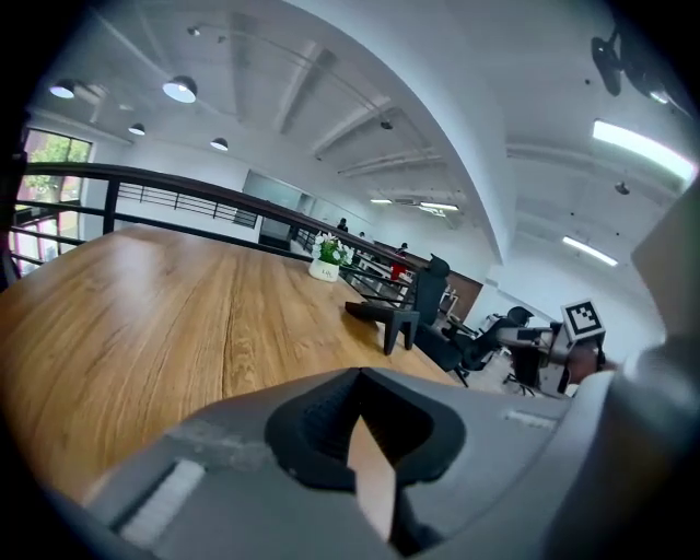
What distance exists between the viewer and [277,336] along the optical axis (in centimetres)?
27.7

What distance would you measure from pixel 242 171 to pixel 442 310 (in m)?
7.834

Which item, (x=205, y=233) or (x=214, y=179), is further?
(x=214, y=179)

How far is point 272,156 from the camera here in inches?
176.69

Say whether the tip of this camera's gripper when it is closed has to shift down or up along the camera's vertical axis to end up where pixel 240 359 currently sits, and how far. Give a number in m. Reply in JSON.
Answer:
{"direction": "down", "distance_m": 0.055}

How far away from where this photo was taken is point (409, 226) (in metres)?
5.638

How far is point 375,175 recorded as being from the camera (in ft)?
16.407

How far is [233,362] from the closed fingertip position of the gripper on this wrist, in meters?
0.200

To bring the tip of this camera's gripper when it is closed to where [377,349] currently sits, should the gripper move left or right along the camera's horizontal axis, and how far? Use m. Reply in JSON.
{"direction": "right", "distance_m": 0.046}

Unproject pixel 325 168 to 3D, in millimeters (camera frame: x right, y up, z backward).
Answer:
(-1117, 4351, -5476)

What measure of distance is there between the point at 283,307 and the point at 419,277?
1.130m

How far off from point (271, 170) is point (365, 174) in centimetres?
330.2

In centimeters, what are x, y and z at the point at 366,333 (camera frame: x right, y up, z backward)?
(3.2, -13.1, -42.5)

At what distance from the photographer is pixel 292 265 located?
2.288 feet

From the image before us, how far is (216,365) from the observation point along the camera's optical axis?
16.6 cm

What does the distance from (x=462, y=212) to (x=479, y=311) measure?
2.767 m

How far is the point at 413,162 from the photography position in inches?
132.18

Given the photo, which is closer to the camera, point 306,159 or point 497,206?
point 497,206

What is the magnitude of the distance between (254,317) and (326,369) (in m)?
0.172

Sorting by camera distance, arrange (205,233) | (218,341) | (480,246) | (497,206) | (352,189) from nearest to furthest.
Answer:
(218,341)
(205,233)
(497,206)
(480,246)
(352,189)

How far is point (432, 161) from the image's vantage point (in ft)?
9.675

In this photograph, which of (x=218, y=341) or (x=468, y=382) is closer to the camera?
(x=218, y=341)

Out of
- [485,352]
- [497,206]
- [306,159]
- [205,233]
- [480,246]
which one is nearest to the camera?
[205,233]

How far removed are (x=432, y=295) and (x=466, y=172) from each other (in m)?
1.355

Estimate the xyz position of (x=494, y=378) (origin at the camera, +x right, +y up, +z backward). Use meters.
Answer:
(2.167, -1.482, -1.882)

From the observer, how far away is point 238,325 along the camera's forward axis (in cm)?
25.3

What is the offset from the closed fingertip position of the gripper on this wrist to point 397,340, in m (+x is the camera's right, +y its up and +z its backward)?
(0.114, -0.111, -0.341)
